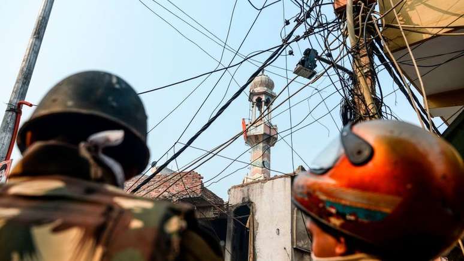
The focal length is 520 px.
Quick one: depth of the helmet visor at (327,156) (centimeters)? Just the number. 103.1
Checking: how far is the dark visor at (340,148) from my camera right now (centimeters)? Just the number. 101.2
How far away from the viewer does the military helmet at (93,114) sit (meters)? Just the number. 0.940
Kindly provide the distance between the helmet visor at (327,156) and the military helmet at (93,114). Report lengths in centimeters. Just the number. 45.6
